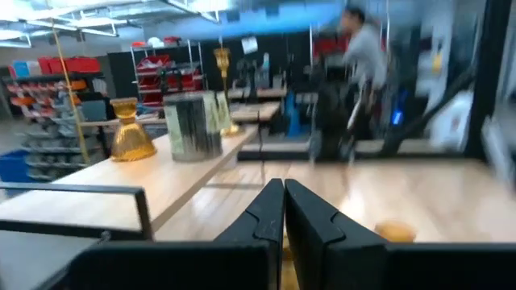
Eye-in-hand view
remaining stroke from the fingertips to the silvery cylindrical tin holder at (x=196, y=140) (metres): 0.24
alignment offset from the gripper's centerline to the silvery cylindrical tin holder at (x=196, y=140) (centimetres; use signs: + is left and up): [+10, -6]
